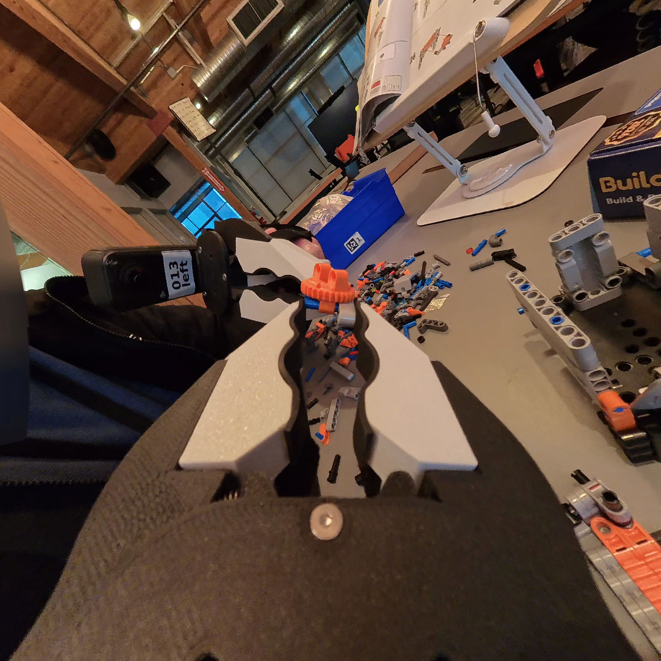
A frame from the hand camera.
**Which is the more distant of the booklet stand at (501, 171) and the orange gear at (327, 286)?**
the booklet stand

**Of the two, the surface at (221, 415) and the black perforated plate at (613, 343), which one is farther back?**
the black perforated plate at (613, 343)

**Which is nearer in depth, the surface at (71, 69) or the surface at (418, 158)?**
the surface at (418, 158)

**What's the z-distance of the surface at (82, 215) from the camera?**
69.7 cm

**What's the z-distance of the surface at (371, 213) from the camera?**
58.6 cm

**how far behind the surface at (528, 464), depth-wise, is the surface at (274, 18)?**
368.0 cm

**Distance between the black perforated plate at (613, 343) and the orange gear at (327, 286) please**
15.9 cm

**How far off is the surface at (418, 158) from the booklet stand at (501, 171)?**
56.1 cm

